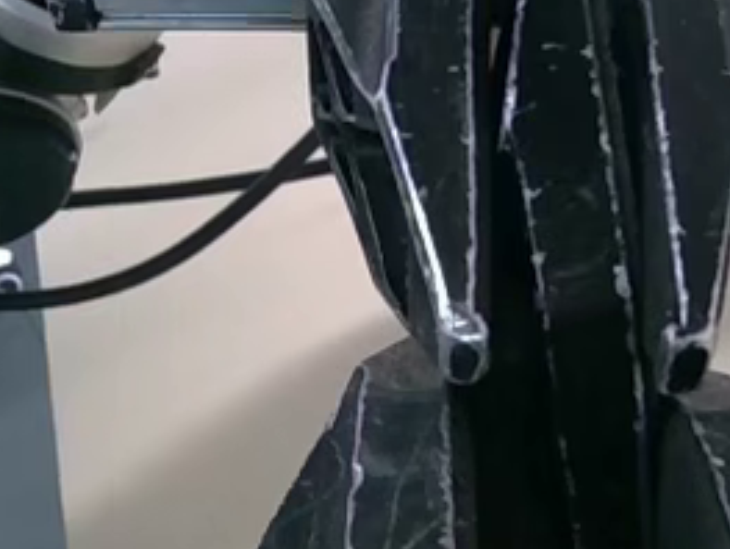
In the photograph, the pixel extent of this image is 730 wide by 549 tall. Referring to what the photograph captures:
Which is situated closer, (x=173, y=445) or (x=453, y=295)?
(x=453, y=295)

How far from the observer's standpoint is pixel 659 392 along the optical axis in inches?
3.00

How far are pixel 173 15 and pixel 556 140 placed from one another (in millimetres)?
96

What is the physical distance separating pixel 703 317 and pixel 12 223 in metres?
0.23

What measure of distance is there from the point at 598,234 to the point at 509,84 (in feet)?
0.06

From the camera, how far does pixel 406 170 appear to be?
0.08 metres

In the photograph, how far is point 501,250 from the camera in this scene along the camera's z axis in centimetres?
8.2

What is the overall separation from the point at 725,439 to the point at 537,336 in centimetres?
1.7

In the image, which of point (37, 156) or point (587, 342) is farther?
point (37, 156)

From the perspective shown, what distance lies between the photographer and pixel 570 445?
7.8 cm

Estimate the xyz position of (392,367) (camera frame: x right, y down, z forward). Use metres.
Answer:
(0.002, 0.007, 0.081)

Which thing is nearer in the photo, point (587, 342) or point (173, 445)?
point (587, 342)

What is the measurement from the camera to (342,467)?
0.07 metres

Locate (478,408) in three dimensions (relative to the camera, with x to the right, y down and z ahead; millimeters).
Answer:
(9, 10, 80)

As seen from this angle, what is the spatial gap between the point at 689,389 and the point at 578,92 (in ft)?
0.09

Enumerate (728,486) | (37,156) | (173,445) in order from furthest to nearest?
(173,445) > (37,156) > (728,486)

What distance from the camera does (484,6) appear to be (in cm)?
9.6

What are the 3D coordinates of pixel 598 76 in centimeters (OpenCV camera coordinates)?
(2.0, -1.7, 9.0)

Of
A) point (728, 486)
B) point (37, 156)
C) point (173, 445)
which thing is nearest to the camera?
point (728, 486)

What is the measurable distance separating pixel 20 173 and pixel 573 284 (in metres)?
0.21

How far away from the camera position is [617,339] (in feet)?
0.26

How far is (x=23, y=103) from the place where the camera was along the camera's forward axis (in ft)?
0.86

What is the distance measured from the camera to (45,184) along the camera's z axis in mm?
277
